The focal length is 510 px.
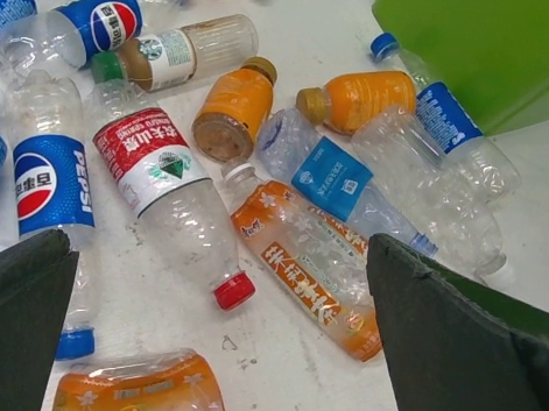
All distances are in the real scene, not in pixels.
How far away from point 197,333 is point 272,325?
0.066 meters

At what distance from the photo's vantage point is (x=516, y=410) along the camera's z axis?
0.074 metres

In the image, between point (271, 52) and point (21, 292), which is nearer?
point (21, 292)

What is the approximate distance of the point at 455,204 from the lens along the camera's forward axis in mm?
516

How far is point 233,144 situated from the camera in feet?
1.535

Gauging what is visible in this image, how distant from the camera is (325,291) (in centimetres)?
43.8

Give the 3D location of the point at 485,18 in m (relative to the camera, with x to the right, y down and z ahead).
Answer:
(0.218, -0.195, 0.531)

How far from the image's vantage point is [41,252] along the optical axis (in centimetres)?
12.2

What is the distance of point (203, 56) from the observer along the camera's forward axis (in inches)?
19.39

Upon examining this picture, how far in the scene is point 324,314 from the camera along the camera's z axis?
43.7 cm

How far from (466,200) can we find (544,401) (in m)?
0.482

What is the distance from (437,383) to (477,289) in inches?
0.79

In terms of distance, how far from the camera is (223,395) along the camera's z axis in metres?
0.402

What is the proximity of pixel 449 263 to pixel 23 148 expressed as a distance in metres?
0.415

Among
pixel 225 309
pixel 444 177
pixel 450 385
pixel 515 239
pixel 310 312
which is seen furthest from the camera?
pixel 515 239

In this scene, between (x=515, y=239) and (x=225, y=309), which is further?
(x=515, y=239)

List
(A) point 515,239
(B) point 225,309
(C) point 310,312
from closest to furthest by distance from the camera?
(B) point 225,309 < (C) point 310,312 < (A) point 515,239

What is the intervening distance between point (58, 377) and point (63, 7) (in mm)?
325

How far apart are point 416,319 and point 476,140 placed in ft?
1.550

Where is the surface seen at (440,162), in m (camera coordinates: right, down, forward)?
(0.164, -0.044, 0.518)

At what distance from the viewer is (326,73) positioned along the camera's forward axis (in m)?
0.594

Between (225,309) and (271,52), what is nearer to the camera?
(225,309)

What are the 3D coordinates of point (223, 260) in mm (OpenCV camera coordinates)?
(-42, 44, 410)
